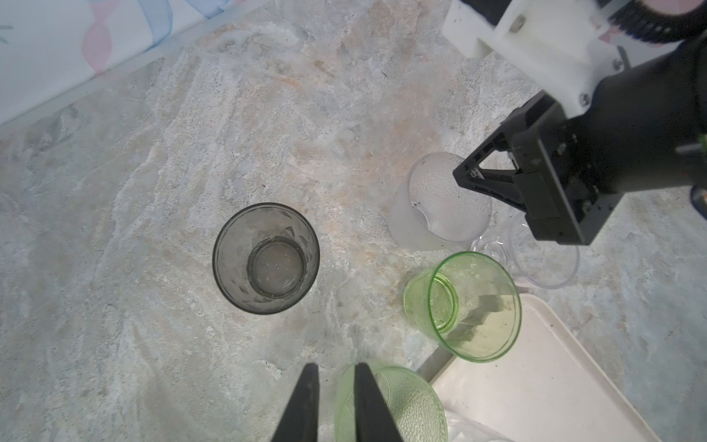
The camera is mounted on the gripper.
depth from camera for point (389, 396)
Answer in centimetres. About 18.3 centimetres
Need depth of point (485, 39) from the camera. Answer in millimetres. About 154 millimetres
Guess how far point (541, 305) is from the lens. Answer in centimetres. About 29.1 centimetres
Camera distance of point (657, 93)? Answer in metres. About 0.120 metres
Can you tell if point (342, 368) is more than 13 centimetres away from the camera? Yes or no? Yes
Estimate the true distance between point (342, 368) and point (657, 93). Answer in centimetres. About 26.1 centimetres
